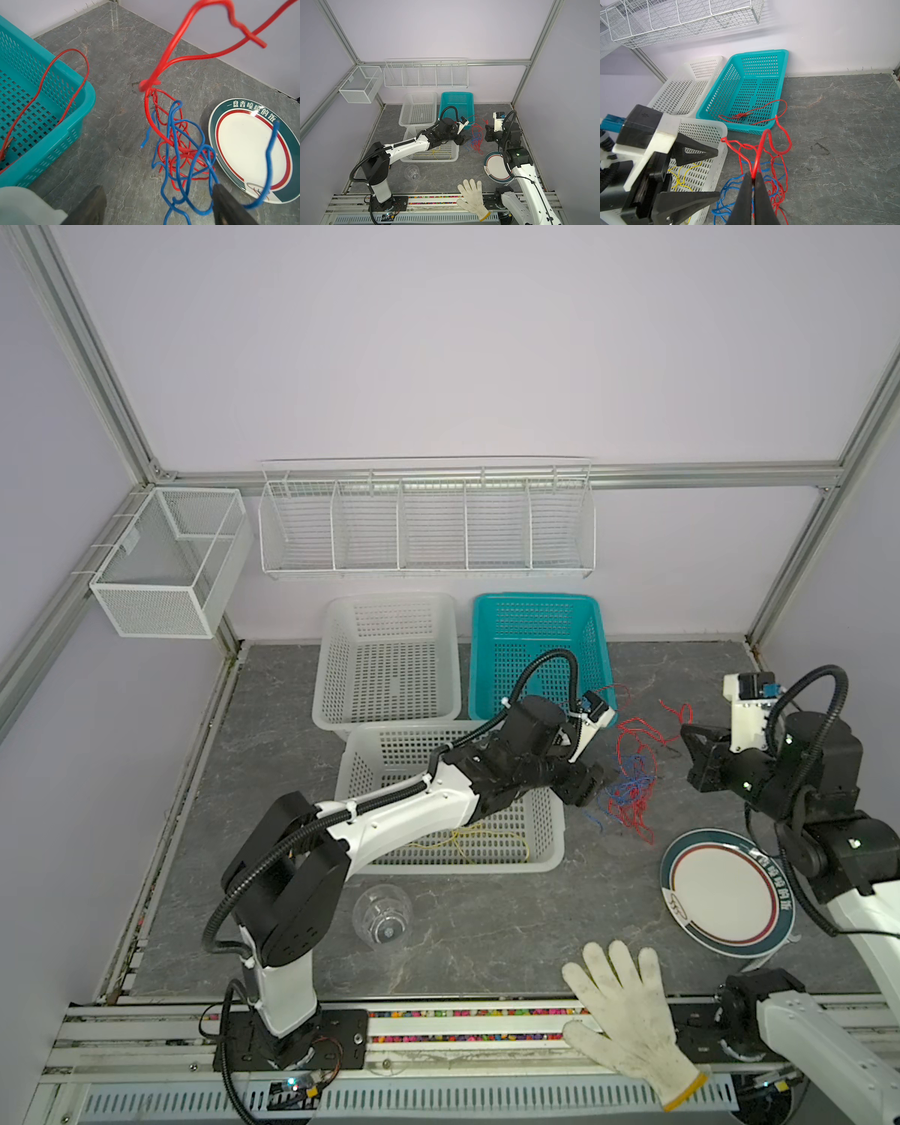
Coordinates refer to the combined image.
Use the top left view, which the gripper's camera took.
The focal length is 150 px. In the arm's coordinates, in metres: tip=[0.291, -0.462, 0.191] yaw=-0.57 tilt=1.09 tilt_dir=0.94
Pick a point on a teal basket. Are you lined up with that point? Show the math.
Teal basket: at (89, 96)
Where the gripper would land if lowered vertically: (139, 213)
Offset right in the picture ≈ -0.080 m
Offset up in the picture ≈ 0.116 m
Picture right, in the arm's axes = (cos(yaw), sin(yaw)) = (cos(-0.57), sin(-0.57)) = (0.842, -0.540)
Picture up, in the arm's axes = (-sin(yaw), cos(yaw)) = (0.540, 0.842)
Move = offset right × picture right + offset up × picture up = -0.080 × (0.842, -0.540) + 0.116 × (0.540, 0.842) = (-0.005, 0.141) m
New position = tip + move = (0.291, -0.462) + (-0.005, 0.141) = (0.286, -0.321) m
Distance to move = √((-0.005)² + 0.141²) = 0.141 m
Lined up (within 0.02 m)? 0.141 ≥ 0.02, so no
